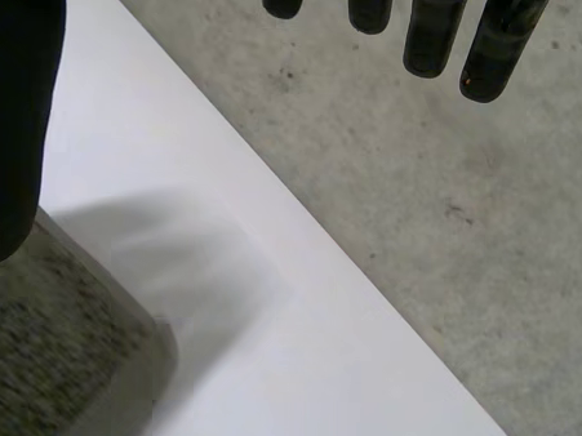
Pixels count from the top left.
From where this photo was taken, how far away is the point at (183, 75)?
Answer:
51.0cm
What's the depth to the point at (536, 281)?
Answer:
47.9cm
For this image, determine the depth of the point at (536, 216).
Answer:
46.8cm
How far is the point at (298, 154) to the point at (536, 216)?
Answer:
22.7cm
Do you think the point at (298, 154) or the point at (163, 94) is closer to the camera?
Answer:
the point at (163, 94)
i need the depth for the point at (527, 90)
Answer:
45.0cm
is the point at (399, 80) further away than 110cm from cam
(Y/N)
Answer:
N
